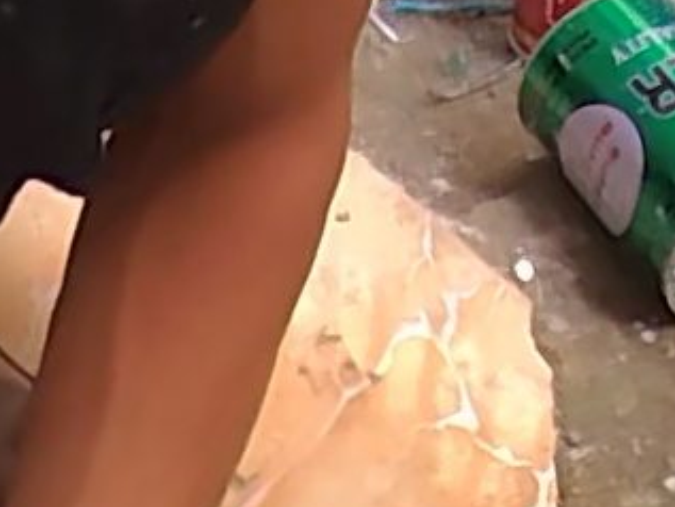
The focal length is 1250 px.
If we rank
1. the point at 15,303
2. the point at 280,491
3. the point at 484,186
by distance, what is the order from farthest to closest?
1. the point at 484,186
2. the point at 15,303
3. the point at 280,491

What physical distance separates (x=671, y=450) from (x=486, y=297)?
0.11 m

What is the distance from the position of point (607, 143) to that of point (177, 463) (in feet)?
0.96

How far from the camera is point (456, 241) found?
61.1 centimetres

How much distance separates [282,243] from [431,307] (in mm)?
181

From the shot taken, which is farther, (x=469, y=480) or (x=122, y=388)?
(x=469, y=480)

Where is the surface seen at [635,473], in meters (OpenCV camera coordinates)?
(0.124, 0.092, 0.514)

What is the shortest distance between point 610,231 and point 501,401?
0.379 feet

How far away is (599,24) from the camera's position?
0.61m

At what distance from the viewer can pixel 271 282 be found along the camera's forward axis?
0.40 metres

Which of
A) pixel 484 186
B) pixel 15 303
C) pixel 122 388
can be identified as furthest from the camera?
pixel 484 186

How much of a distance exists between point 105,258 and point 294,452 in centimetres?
14.7

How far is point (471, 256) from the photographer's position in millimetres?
602

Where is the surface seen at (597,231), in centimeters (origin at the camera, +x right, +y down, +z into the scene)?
(13.0, -1.1, 61.9)

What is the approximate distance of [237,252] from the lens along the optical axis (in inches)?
15.40

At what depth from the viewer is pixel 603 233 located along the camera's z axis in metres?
0.62

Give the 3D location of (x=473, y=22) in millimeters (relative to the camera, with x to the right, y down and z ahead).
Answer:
(89, -150, 806)

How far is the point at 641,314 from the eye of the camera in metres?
0.59

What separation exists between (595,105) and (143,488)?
0.32 metres

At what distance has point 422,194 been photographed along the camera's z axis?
0.65 metres

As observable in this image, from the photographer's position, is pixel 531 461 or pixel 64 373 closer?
pixel 64 373

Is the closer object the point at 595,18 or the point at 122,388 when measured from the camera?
the point at 122,388

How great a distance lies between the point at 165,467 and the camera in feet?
1.25
